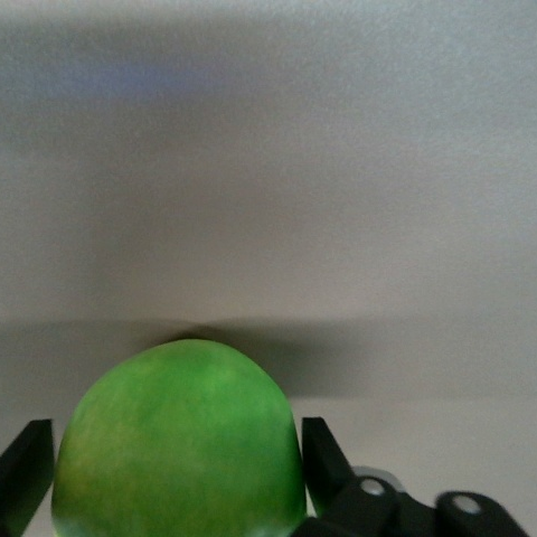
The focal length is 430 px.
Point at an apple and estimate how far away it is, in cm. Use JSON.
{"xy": [179, 444], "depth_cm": 11.4}
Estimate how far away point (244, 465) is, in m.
0.114
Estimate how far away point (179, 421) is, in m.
0.117
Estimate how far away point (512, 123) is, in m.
0.116
